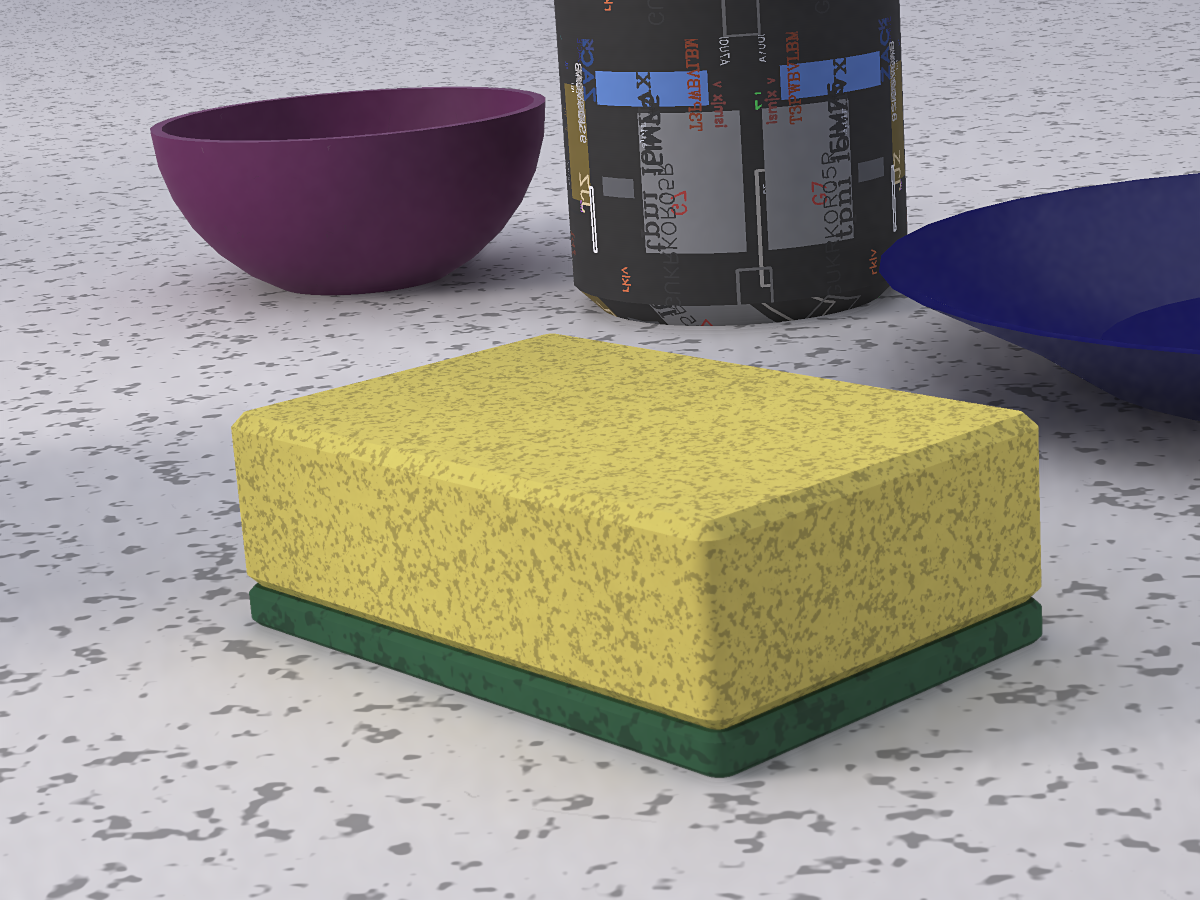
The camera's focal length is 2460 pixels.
> Is the sponge at (646,540) nearer to the camera than the bowl at (354,184), or the other way round?
The sponge, I think.
> Give the depth of the point at (926,533) relative to the camera.
The camera is 32.1cm from the point at (926,533).
> Say how far the sponge at (646,540) is from the bowl at (354,184).
Just about 30.5cm.
> How far is the point at (849,544) from where the picture was taken?
Its depth is about 31.1cm.
> Is the point at (989,771) more in the foreground than the point at (271,149)? True or false?
True
> Can you measure the point at (271,149) to the point at (598,14)?
Roughly 9.2cm in a straight line.
> Let me know the depth of the point at (485,374).
37.9cm from the camera.
